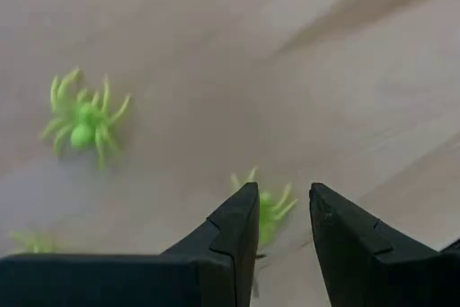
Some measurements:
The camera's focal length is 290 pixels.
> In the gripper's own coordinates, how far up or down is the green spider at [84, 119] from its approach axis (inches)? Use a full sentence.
For the arm to point straight at the green spider at [84, 119], its up/down shift in the gripper's own frame is 1.2 inches up.
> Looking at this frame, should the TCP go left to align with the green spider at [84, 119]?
Yes.
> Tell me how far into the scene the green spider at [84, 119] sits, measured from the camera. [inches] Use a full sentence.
The camera is separated from the green spider at [84, 119] by 4.0 inches.
